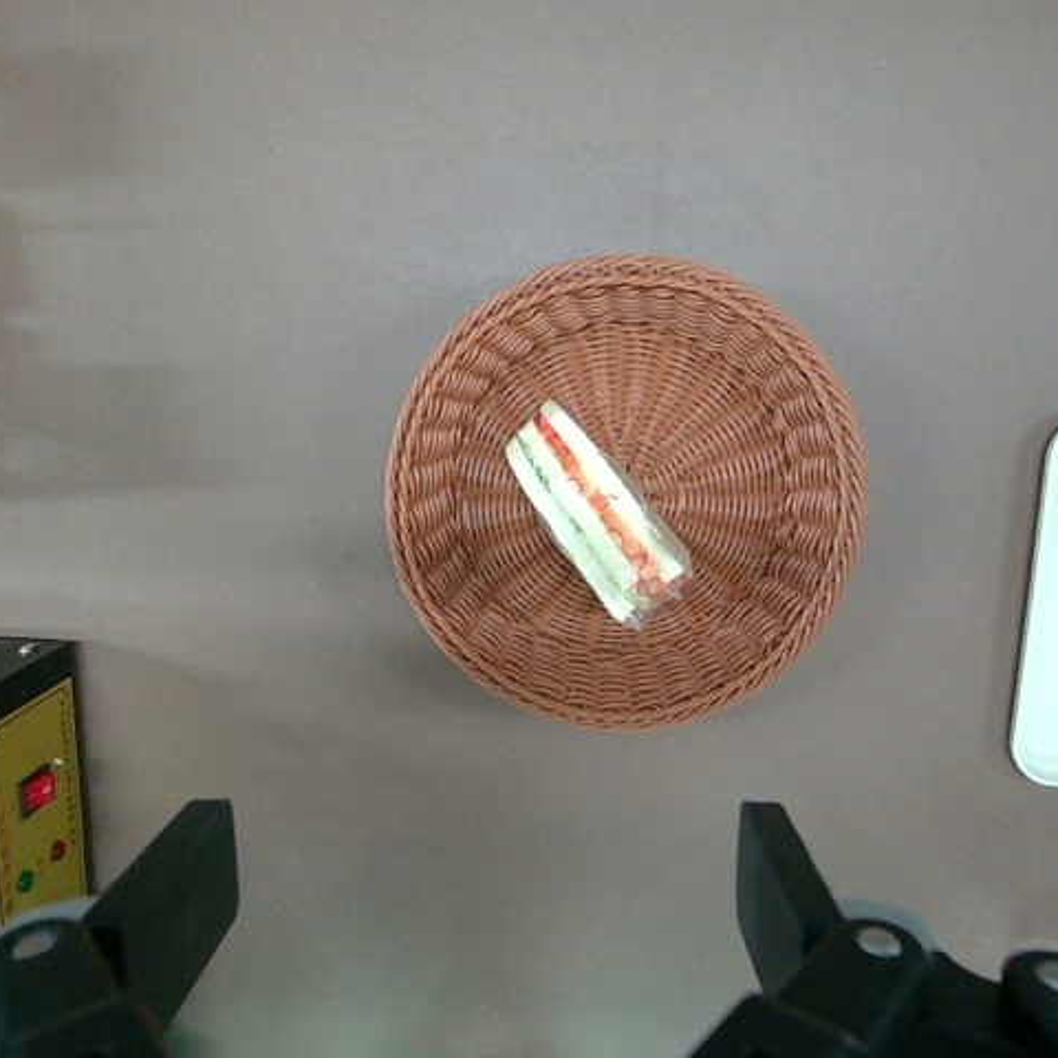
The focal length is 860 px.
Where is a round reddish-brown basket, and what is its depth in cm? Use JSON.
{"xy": [750, 397], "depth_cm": 55.0}
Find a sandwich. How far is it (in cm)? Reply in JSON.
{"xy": [596, 514], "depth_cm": 48.7}
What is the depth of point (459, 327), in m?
0.503
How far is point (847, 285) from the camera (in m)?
0.547
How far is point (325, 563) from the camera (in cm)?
59.1
